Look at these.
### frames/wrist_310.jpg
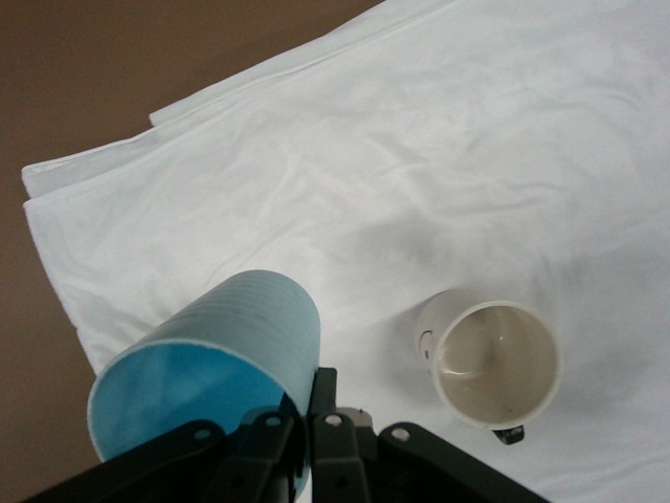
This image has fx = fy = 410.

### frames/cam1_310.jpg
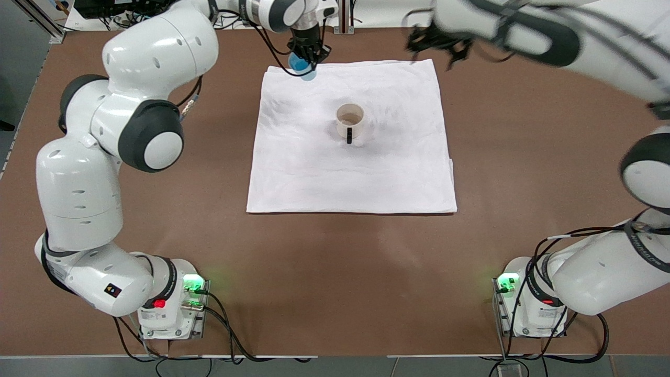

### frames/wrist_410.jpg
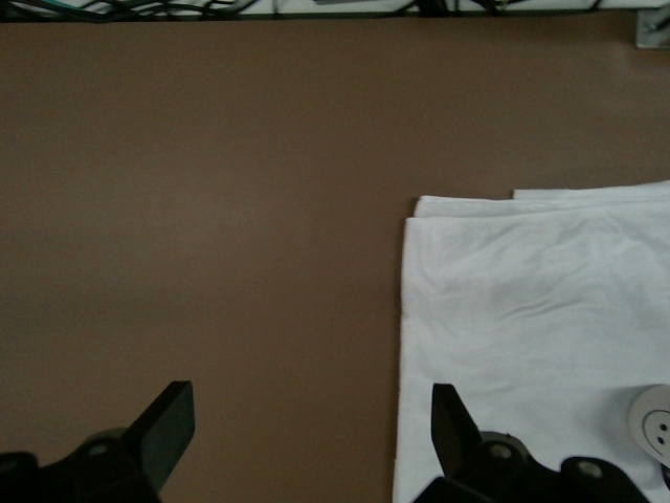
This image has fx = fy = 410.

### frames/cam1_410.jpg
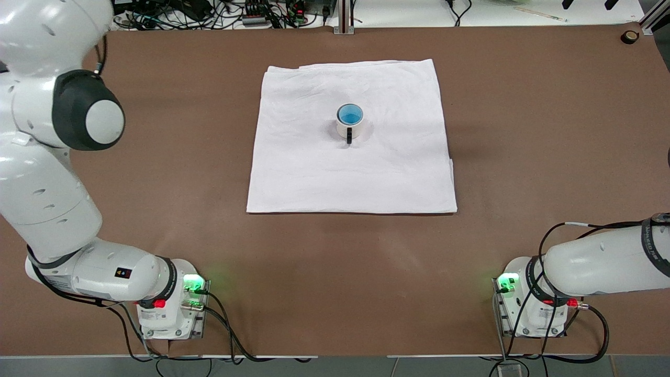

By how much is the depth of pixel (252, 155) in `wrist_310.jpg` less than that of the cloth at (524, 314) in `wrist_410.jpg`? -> 0.143m
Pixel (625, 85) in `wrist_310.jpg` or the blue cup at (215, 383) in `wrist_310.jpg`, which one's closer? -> the blue cup at (215, 383) in `wrist_310.jpg`
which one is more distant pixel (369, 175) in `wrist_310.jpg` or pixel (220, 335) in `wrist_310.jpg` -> pixel (369, 175) in `wrist_310.jpg`
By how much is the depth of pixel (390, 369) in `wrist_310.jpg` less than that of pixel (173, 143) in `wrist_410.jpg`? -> 0.120m
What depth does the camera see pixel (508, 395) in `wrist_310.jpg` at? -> 0.324m
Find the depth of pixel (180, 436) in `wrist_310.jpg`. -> 0.109m
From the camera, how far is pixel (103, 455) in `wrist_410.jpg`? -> 0.102m
